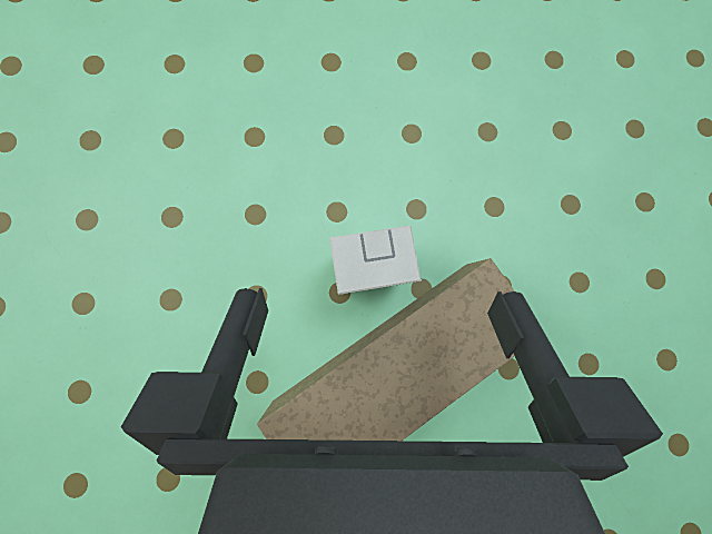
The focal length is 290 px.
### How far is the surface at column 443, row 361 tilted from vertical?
90°

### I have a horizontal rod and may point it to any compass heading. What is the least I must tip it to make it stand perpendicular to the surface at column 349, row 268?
90°

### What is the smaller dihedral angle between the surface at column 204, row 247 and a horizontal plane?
0°

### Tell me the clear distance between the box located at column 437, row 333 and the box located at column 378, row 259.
0.016 metres

